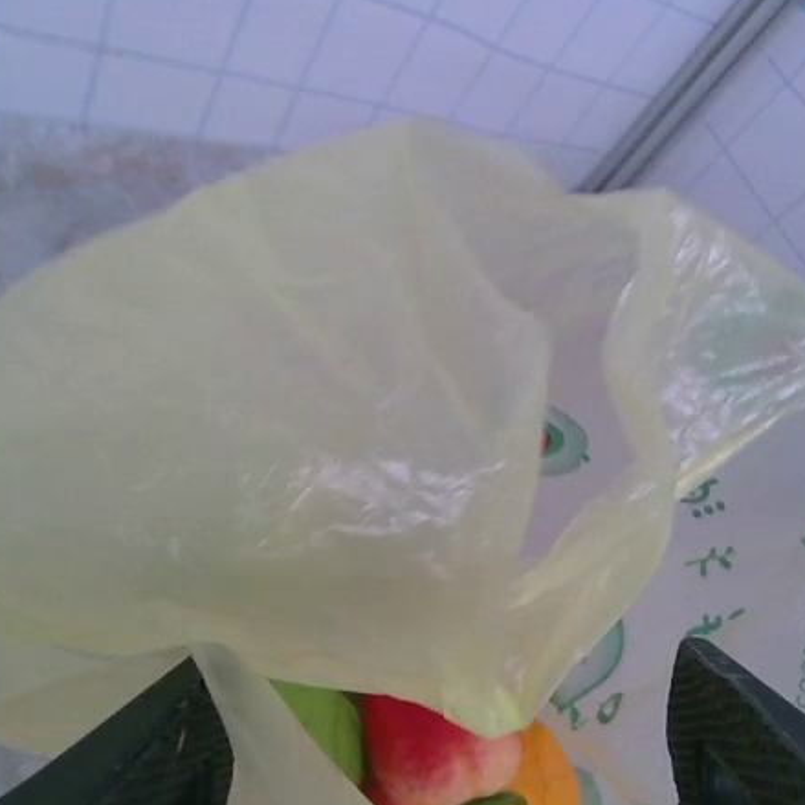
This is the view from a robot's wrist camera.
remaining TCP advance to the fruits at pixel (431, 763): 10.5 centimetres
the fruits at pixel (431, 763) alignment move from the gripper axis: 0.6 centimetres left and 15.2 centimetres down
